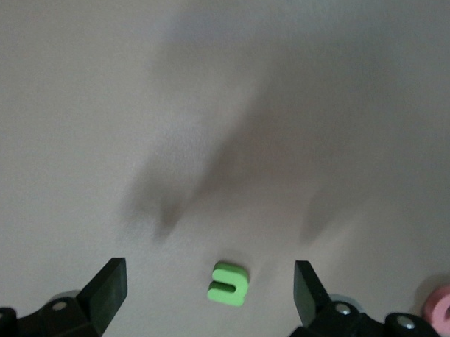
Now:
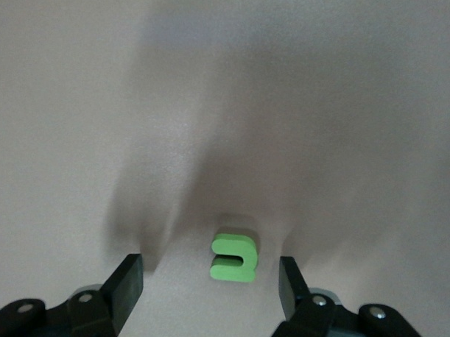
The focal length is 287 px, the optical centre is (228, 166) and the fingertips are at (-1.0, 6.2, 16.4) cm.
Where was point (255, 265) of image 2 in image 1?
[245, 293]
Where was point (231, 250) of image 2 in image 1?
[227, 279]
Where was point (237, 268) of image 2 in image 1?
[230, 293]
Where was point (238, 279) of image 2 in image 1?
[230, 303]
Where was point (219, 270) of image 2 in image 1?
[215, 293]
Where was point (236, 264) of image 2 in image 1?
[230, 291]
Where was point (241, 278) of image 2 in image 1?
[232, 302]
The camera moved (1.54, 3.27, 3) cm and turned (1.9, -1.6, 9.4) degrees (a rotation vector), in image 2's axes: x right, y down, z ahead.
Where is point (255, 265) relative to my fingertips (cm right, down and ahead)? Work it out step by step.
In image 1: (245, 293)
Lens distortion: small
Without the rotation = (245, 293) rotated by (-1.9, 1.6, -9.4) degrees = (275, 300)
Parallax in y = 300 - 265 = 35 px
Pixels from centre = 300 - 166 = 134 px
Depth = (focal length * move down - pixels from centre * move ahead) / parallax = (287 * 3.27 - 134 * 3) / 35 = (938.49 - 402) / 35 = 536.49 / 35 = 15.3 cm
Right of the camera = (x - centre x) * depth / focal length = (255 - 228) * 15.3 / 287 = 1.4 cm
Down from the camera = (y - centre y) * depth / focal length = (265 - 166) * 15.3 / 287 = 5.3 cm
Offset = (right, down, depth) - fingertips = (1.4, 5.3, 15.3) - (-1.0, 6.2, 16.4) = (2.4, -0.9, -1.1) cm
Would closing now pinch that exact spot? maybe
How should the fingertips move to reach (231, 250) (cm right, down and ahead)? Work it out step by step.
In image 1: (227, 279)
Lens distortion: small
Without the rotation = (227, 279) rotated by (-1.9, 1.6, -9.4) degrees = (255, 288)
Parallax in y = 288 - 250 = 38 px
Pixels from centre = 288 - 166 = 122 px
Depth = (focal length * move down - pixels from centre * move ahead) / parallax = (287 * 3.27 - 122 * 3) / 38 = (938.49 - 366) / 38 = 572.49 / 38 = 15.1 cm
Right of the camera = (x - centre x) * depth / focal length = (231 - 228) * 15.1 / 287 = 0.2 cm
Down from the camera = (y - centre y) * depth / focal length = (250 - 166) * 15.1 / 287 = 4.4 cm
Offset = (right, down, depth) - fingertips = (0.2, 4.4, 15.1) - (-1.0, 6.2, 16.4) = (1.2, -1.8, -1.3) cm
Would closing now pinch that exact spot? no
